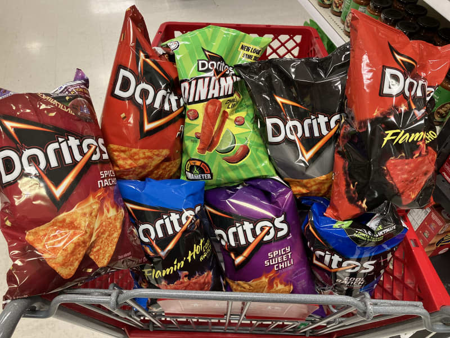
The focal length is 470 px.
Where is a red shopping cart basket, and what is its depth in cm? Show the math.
Pixel: (278, 35)
Edges: (160, 27), (322, 44)
Apparent size = √((322 - 160)² + (44 - 27)²) = 163 px
Real size ≈ 38.5 cm
Depth = focal length · real size / apparent size = 470 · 38.5 / 163 = 111.0 cm
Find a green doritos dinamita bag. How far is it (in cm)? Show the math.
Pixel: (219, 107)
Edges: (210, 26), (227, 185)
Apparent size = √((227 - 210)² + (185 - 26)²) = 160 px
Real size ≈ 28.6 cm
Depth = focal length · real size / apparent size = 470 · 28.6 / 160 = 84.0 cm
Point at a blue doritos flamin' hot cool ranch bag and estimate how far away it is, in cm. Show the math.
Pixel: (172, 234)
Edges: (147, 179), (199, 289)
Apparent size = √((199 - 147)² + (289 - 179)²) = 122 px
Real size ≈ 20.5 cm
Depth = focal length · real size / apparent size = 470 · 20.5 / 122 = 79.0 cm
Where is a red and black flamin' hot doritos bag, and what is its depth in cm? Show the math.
Pixel: (142, 107)
Edges: (134, 5), (147, 176)
Apparent size = √((147 - 134)² + (176 - 5)²) = 171 px
Real size ≈ 29.7 cm
Depth = focal length · real size / apparent size = 470 · 29.7 / 171 = 81.6 cm
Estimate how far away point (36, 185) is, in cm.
68.7
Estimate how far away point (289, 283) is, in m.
0.82
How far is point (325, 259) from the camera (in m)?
0.80
